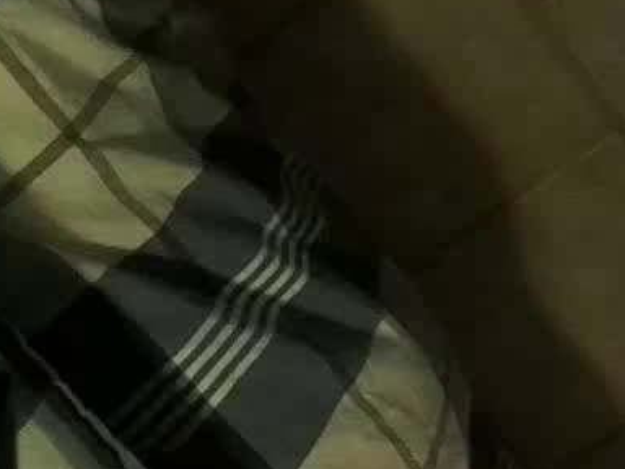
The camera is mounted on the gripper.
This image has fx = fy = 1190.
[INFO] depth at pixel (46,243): 0.59m
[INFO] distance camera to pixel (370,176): 1.32m
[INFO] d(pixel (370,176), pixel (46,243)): 0.76m
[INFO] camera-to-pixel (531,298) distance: 1.40m
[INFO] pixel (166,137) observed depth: 0.68m
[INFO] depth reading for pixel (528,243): 1.37m
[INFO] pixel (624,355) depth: 1.43m
